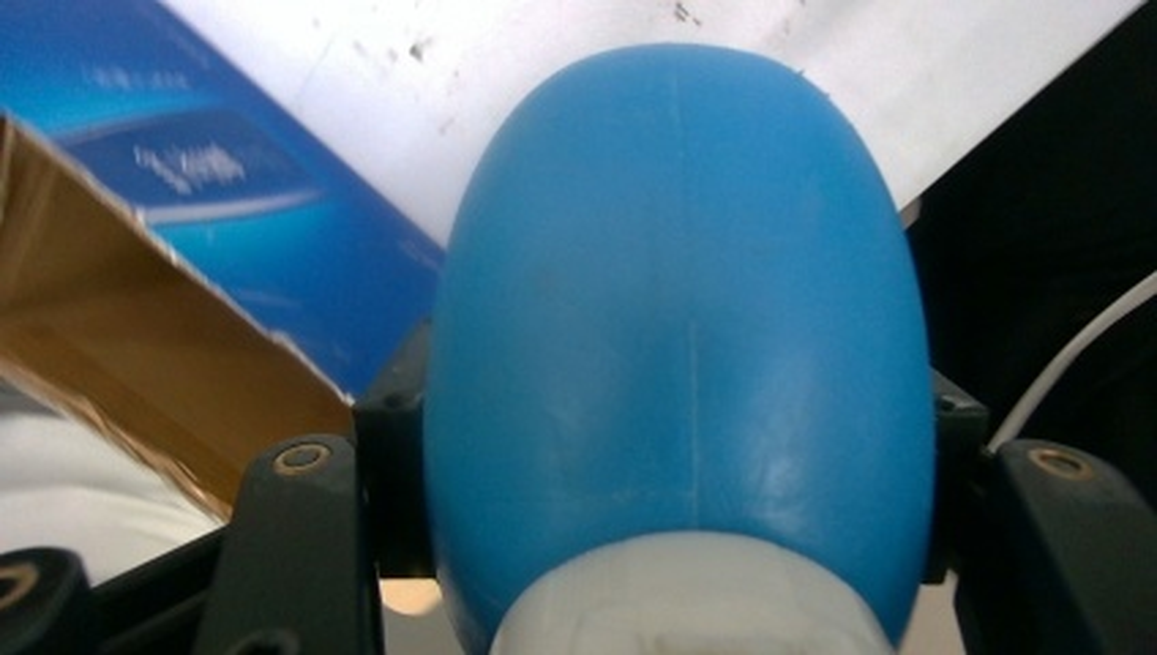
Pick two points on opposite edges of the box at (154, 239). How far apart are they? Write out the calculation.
Actual size ≈ 18.2 cm
Edges: (26, 387), (272, 105)
Apparent size = sqrt((272 - 26)^2 + (387 - 105)^2) = 374 px
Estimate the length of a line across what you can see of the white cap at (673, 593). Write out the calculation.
Actual size ≈ 3.2 cm
Edges: (522, 593), (855, 593)
Apparent size = 855 - 522 = 333 px
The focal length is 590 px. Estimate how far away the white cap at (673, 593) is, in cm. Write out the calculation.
Depth = focal length * actual size / apparent size = 590 * 3.2 / 333 = 5.7 cm
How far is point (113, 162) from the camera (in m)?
0.22
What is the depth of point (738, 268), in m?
0.06
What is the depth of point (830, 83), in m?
0.31
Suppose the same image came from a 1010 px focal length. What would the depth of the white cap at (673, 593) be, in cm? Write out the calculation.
Depth = focal length * actual size / apparent size = 1010 * 3.2 / 333 = 9.7 cm
